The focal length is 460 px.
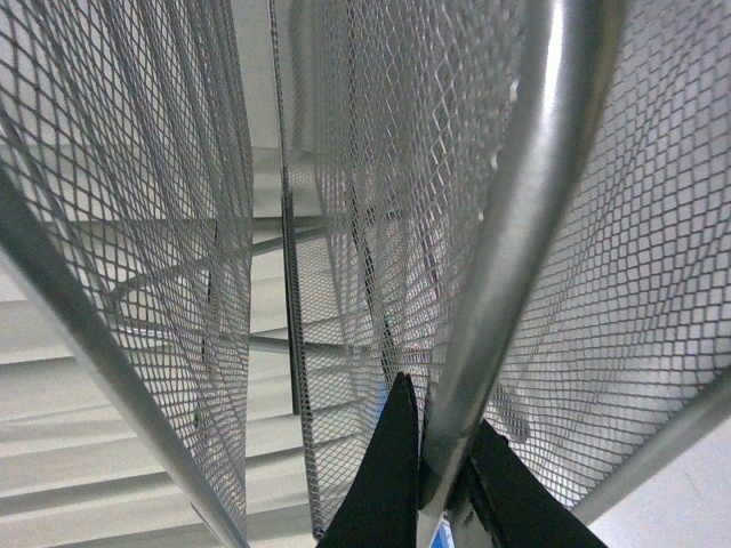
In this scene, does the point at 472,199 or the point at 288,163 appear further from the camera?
the point at 288,163

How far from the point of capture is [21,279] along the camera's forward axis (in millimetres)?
76

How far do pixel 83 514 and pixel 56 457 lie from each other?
182 millimetres

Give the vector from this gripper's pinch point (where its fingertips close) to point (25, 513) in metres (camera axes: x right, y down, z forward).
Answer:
(-0.553, 0.352, 0.622)

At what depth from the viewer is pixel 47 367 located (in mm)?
533

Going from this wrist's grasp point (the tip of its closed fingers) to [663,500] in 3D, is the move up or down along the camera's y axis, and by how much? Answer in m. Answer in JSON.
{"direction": "down", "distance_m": 0.053}

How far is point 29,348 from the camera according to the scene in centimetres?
50.0

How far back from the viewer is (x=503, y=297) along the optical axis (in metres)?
0.078

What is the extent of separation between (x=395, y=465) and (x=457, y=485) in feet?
0.042

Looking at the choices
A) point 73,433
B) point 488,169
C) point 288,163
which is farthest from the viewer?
point 73,433

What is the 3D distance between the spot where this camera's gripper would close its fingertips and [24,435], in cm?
71.2

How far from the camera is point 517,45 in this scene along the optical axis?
83 millimetres

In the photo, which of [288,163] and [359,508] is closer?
[359,508]

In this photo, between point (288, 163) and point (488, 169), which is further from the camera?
point (288, 163)

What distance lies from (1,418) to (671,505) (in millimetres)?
695

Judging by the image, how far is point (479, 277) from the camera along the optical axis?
8.1 cm

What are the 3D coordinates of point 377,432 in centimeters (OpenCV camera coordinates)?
(0.2, 2.6, 7.7)

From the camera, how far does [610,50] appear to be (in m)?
0.072

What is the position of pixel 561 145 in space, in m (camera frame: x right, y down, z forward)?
(0.033, -0.022, 0.076)

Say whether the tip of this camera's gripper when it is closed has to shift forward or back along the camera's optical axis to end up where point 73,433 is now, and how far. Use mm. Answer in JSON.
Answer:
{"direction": "forward", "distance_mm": 531}

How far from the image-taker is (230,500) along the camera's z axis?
14.1 cm

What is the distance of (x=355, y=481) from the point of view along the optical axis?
6.9 centimetres

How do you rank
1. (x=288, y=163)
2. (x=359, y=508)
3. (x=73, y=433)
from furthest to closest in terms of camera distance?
(x=73, y=433)
(x=288, y=163)
(x=359, y=508)

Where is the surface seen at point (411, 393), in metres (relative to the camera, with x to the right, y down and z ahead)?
(0.008, 0.021, 0.083)

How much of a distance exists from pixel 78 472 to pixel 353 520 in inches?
32.24

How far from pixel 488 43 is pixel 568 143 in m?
0.048
